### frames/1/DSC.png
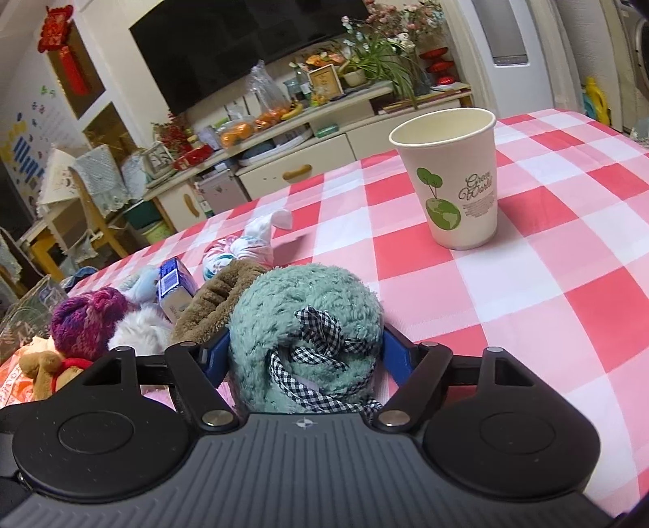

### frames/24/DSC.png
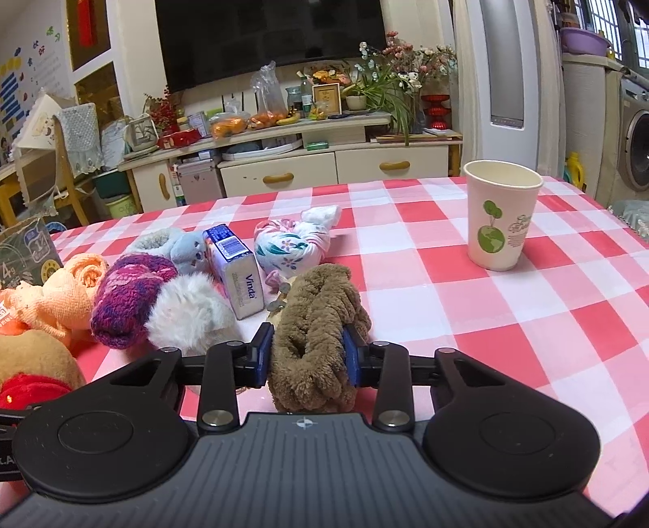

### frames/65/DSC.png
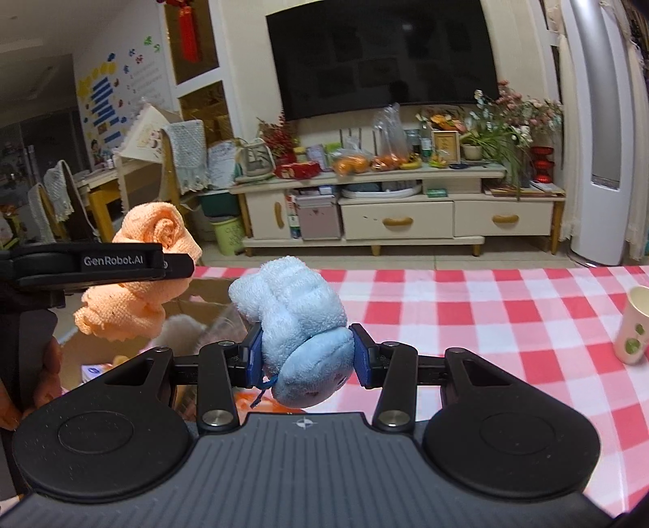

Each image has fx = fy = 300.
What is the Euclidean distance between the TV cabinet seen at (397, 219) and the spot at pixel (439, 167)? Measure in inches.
About 12.8 inches apart.
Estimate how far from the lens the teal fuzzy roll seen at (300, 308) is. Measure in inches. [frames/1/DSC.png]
About 4.5 inches from the camera.
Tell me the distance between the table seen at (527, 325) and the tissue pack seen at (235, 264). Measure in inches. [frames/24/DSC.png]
That's roughly 8.2 inches.
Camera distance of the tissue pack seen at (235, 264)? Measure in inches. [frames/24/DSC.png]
Depth: 7.9 inches.
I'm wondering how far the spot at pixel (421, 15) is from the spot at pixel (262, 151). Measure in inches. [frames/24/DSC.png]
I get 44.5 inches.
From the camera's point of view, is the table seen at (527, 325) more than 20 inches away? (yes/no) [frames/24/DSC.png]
no
